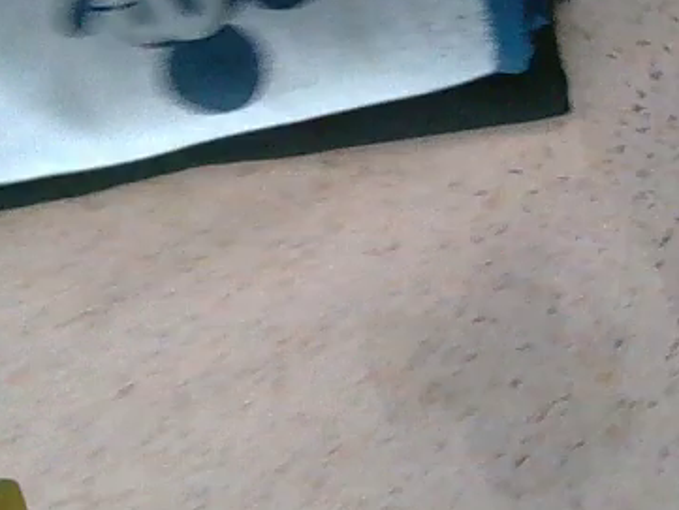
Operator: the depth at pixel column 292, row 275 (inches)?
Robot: 10.4 in
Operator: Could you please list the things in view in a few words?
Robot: Speckled surface, white-and-blue item with dark edge, small yellow corner
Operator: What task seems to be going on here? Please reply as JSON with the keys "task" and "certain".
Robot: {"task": "unclear; the camera is looking at a flat white and blue item on a speckled surface", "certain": false}
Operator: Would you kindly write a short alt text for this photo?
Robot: A blurry close-up of a white and blue item with a dark edge lying on a pale, speckled surface.
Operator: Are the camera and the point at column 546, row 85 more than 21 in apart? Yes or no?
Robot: no
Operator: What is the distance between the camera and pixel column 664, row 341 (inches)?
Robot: 9.2 in
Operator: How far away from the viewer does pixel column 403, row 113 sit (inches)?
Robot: 9.2 in
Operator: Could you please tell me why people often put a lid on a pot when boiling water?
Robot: A lid keeps the heat in, so the water boils sooner and less energy is used.
